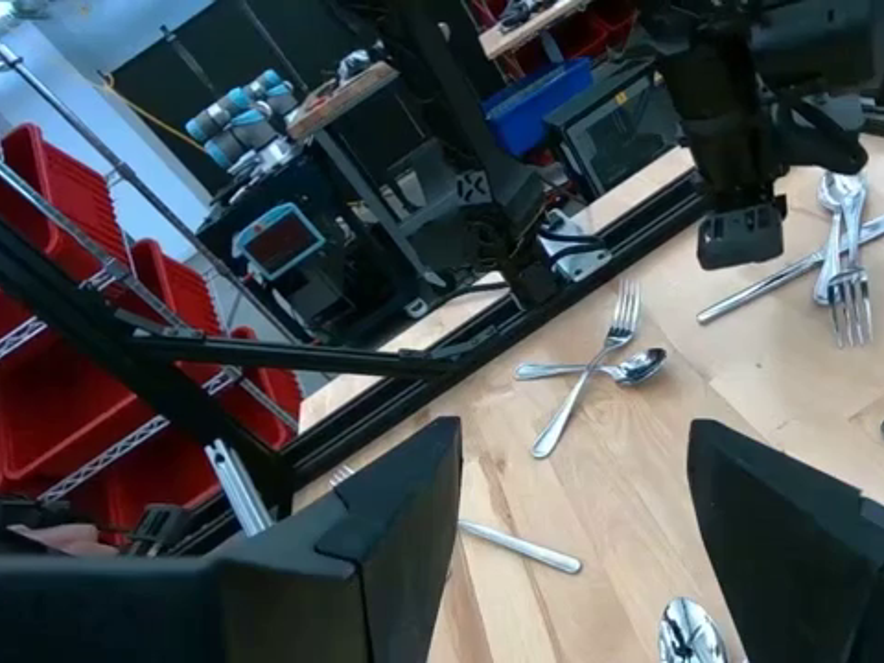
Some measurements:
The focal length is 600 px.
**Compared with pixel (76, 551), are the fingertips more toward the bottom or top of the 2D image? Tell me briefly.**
The fingertips are nearer the top of the 2D image than pixel (76, 551).

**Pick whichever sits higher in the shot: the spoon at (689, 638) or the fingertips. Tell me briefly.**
In the shot, the fingertips appear higher than the spoon at (689, 638).

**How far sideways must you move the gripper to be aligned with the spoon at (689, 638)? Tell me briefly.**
7.9 cm right to line up with the spoon at (689, 638).

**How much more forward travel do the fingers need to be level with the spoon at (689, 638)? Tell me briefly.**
14.4 cm or so.

